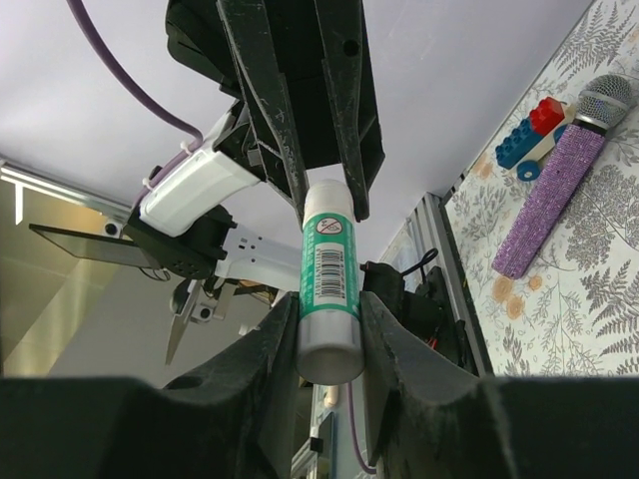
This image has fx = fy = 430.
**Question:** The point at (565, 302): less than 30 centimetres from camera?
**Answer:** No.

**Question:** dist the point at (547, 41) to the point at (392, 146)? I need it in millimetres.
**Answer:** 299

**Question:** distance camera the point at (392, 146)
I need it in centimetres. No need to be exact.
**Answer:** 81

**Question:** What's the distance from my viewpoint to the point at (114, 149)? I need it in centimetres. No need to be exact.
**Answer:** 85

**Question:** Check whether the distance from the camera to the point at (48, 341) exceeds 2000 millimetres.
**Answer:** Yes.

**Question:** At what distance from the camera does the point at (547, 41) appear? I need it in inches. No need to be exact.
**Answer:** 27

